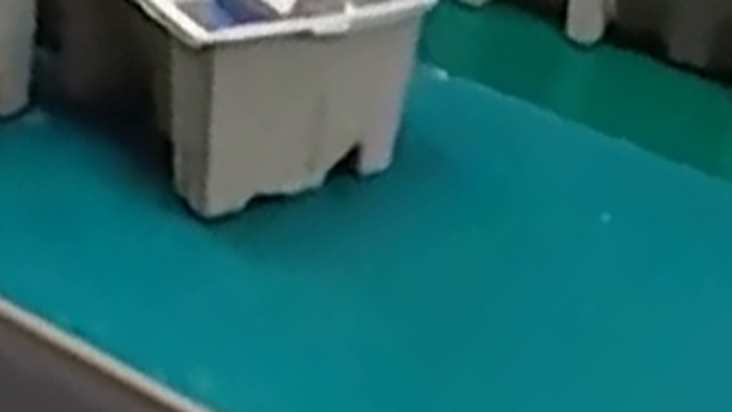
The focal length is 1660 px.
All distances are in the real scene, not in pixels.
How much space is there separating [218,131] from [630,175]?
26.6 centimetres

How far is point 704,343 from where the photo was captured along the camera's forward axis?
0.932 m

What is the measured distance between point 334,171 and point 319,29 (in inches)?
3.51

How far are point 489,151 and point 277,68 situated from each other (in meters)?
0.198

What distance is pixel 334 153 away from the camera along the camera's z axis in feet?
2.890

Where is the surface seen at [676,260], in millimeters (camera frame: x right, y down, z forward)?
(176, 31, 934)

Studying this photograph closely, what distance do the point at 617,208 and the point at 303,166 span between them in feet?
0.641

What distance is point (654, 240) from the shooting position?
36.94 inches

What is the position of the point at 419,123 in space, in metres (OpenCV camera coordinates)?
(0.032, -0.049, 0.985)

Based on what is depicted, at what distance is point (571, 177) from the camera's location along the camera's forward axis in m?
0.958

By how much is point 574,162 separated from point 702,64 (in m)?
0.133

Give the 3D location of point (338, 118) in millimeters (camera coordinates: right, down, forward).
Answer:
(-14, -46, 870)

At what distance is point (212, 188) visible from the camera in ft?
2.755

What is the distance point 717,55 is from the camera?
1025 millimetres

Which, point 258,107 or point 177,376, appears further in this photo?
point 258,107

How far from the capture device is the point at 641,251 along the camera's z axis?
938mm

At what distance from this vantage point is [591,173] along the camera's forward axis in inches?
37.60

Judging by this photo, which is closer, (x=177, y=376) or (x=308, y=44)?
(x=177, y=376)

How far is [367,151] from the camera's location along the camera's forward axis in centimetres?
89.5
